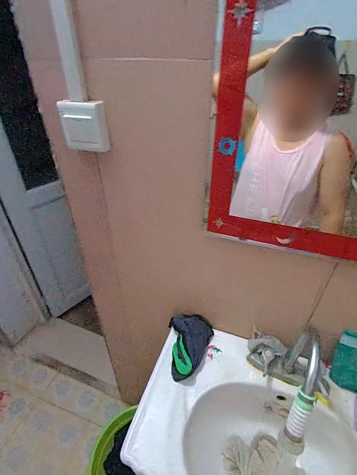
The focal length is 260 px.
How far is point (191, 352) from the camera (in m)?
0.652
